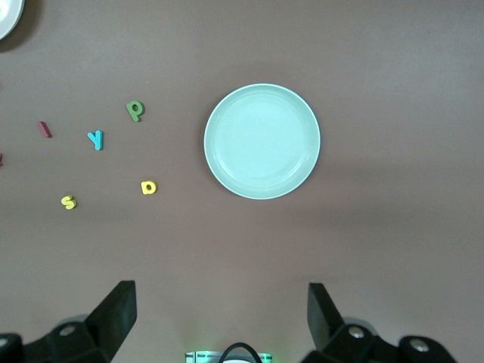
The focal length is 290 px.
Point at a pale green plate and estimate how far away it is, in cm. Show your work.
Pixel: (262, 141)
Edge pixels: (203, 141), (320, 141)
Size in pixels = 320 - 203 = 117 px
Actual size ≈ 19.8 cm
Depth = focal length * actual size / size in pixels = 290 * 19.8 / 117 = 49.1 cm
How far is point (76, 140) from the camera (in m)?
0.519
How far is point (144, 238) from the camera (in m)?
0.577
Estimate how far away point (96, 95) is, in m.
0.497
